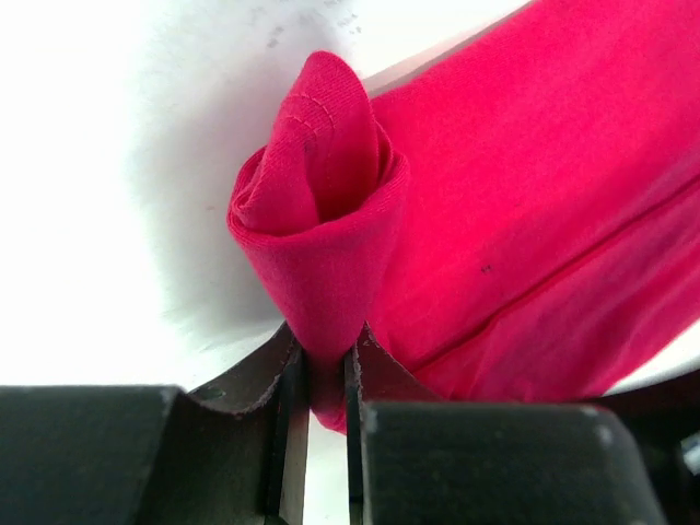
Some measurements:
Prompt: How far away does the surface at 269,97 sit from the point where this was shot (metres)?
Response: 0.11 m.

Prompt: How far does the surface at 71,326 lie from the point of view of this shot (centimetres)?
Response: 12 cm.

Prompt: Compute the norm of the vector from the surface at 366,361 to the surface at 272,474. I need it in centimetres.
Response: 3 cm.

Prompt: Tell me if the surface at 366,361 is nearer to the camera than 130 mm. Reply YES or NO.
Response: YES.

